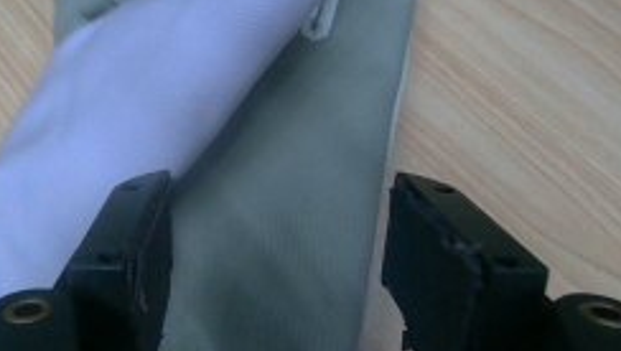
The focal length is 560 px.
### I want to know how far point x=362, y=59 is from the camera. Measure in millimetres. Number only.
161

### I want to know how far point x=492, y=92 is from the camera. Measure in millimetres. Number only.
190

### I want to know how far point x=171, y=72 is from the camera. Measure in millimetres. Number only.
100

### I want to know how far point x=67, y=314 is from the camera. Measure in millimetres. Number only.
62

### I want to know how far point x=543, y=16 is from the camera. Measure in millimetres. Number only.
206

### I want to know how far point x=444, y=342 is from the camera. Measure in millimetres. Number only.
80

